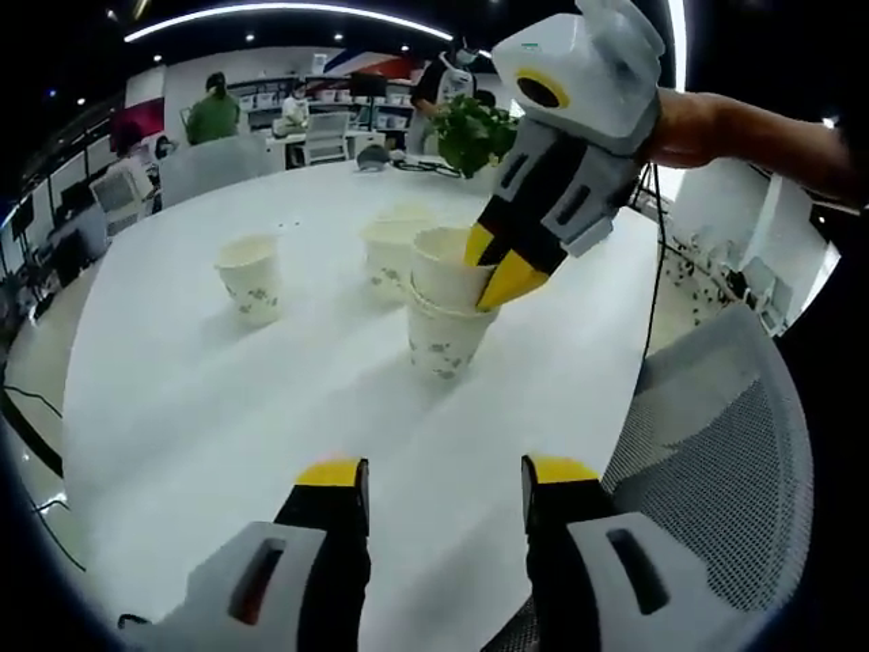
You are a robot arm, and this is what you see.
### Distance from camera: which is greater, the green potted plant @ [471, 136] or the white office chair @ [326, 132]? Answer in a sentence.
The white office chair is further away.

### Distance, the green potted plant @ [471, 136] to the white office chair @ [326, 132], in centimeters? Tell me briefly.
Looks like 260.9 cm.

